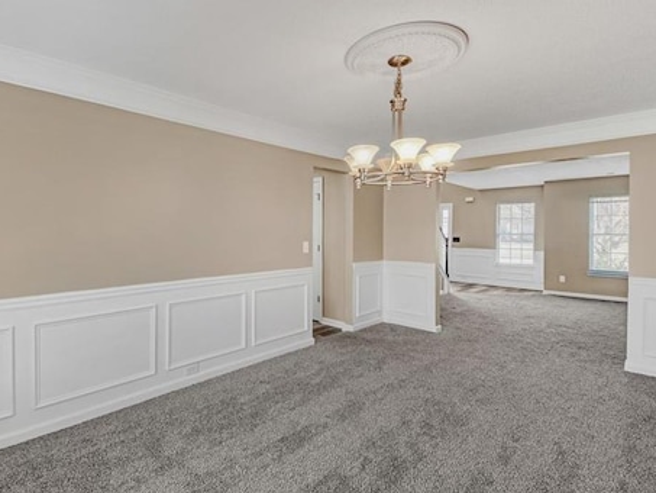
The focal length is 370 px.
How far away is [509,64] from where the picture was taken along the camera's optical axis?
2627mm

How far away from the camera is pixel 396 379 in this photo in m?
3.61

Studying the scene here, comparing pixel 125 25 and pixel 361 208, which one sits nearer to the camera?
pixel 125 25

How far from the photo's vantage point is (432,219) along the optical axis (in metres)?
5.26

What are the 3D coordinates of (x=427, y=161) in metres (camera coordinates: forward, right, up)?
(2.47, 0.63, 0.55)

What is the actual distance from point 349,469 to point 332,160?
3500 mm

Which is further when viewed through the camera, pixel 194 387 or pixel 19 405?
pixel 194 387

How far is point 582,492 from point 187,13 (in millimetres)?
3271

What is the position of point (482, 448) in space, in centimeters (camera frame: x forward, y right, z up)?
(254, 95, -126)

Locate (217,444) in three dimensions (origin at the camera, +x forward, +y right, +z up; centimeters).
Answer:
(240, -72, -127)

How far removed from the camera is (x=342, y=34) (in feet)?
6.92

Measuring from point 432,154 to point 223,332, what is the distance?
2.47m

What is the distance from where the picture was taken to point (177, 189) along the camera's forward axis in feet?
10.2

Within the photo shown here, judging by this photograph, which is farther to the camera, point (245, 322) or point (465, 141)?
point (465, 141)

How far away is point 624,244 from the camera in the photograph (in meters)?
7.79

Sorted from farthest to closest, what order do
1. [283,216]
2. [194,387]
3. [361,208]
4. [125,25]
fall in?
[361,208] > [283,216] > [194,387] > [125,25]

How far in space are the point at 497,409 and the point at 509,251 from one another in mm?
7192

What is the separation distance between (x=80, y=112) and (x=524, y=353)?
4967mm

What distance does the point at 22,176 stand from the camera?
2.22m

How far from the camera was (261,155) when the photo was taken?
12.7 ft

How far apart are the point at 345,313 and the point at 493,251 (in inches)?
232

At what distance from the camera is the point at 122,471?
2067mm

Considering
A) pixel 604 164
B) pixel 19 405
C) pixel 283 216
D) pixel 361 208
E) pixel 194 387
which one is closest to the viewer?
pixel 19 405
